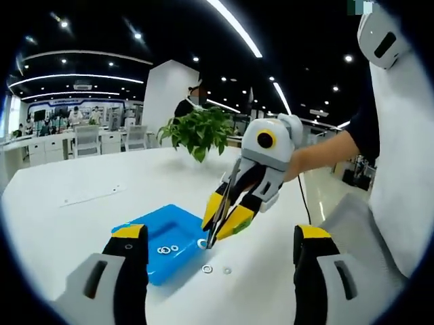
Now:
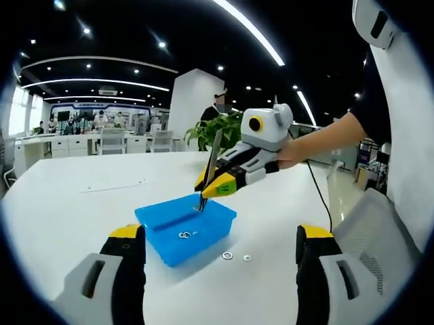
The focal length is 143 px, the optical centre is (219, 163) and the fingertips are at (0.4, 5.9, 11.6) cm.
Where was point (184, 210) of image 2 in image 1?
[162, 223]
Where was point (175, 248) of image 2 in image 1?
[156, 264]
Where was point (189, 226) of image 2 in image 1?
[168, 240]
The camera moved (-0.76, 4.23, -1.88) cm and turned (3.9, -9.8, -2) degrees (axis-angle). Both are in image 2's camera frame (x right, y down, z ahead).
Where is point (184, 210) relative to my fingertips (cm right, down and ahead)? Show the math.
Same point in image 1: (162, 223)
Lens distortion: too large to triangulate
Depth ≈ 31.5 cm
Right of the camera ≈ -8.2 cm
Down from the camera ≈ 11.1 cm
Offset = (right, down, depth) - fingertips = (-8.2, 11.1, 31.5) - (0.4, 5.9, 11.6) = (-8.6, 5.2, 19.9) cm
Would closing now pinch that exact spot? no
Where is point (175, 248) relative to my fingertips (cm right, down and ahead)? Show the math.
Same point in image 1: (156, 264)
Lens distortion: too large to triangulate
Depth ≈ 16.3 cm
Right of the camera ≈ -6.0 cm
Down from the camera ≈ 11.5 cm
Offset = (right, down, depth) - fingertips = (-6.0, 11.5, 16.3) - (0.4, 5.9, 11.6) = (-6.4, 5.6, 4.7) cm
Would closing now pinch that exact spot? no
